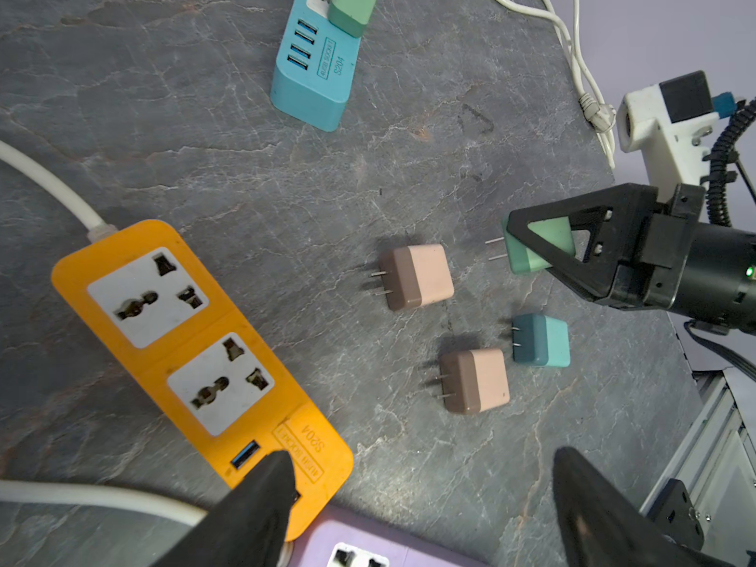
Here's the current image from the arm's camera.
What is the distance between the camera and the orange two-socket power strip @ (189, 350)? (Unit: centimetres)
The depth is 15.4 cm.
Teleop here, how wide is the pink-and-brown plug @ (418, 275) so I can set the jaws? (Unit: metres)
roughly 0.049 m
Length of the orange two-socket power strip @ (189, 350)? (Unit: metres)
It measures roughly 0.158 m.
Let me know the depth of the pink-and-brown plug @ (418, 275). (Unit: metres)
Looks like 0.229 m.
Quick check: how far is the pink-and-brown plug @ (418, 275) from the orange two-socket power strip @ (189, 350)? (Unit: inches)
5.4 in or so.
